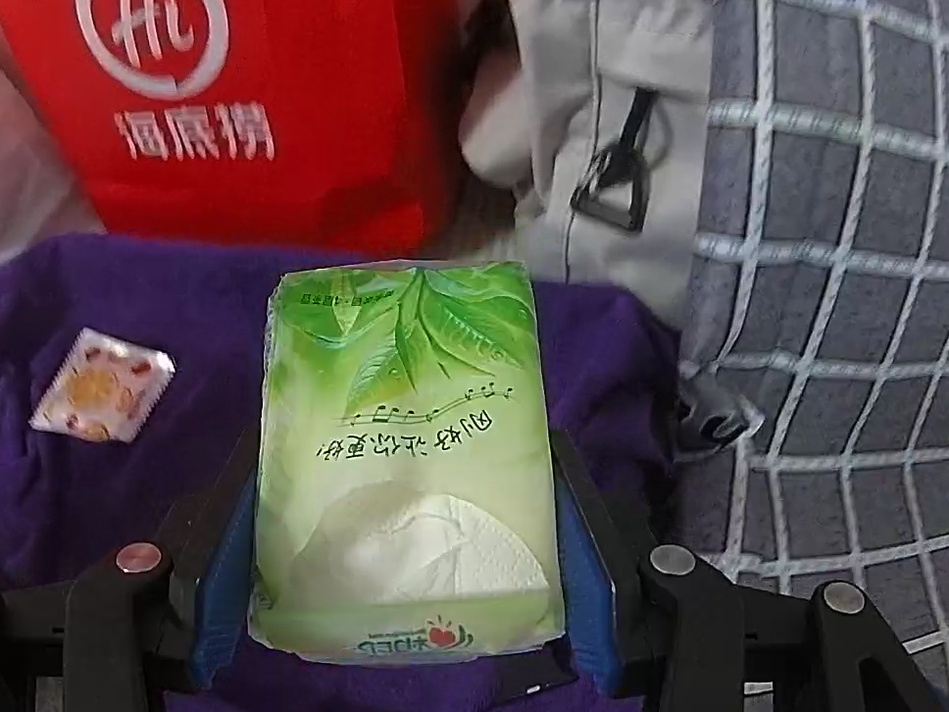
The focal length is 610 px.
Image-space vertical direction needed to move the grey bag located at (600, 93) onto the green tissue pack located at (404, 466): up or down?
Down.
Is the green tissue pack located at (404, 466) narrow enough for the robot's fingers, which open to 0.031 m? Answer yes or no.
No.
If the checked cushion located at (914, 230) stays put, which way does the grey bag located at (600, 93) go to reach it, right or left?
Right.
